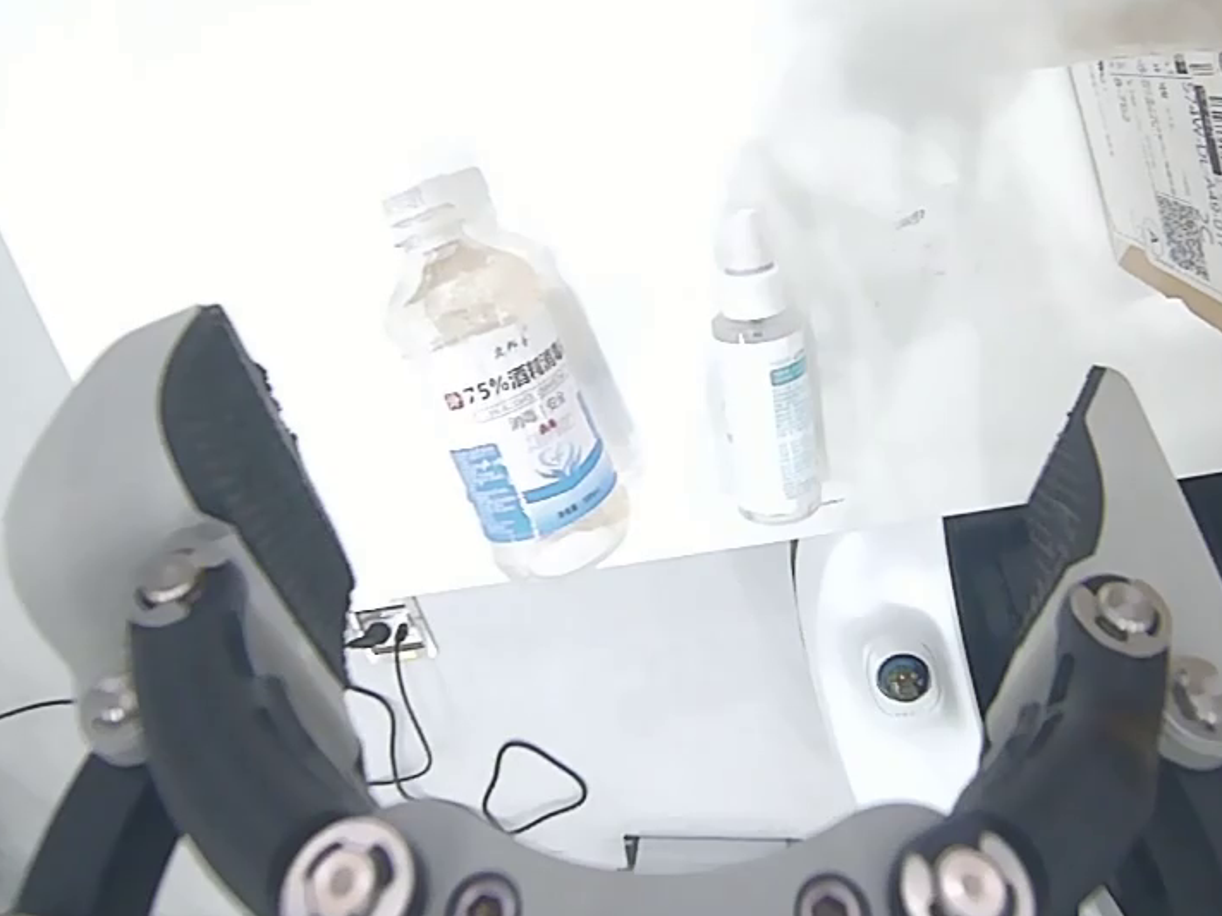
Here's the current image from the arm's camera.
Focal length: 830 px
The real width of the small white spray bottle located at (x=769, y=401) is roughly 0.038 m.
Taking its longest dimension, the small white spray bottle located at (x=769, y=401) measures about 0.138 m.
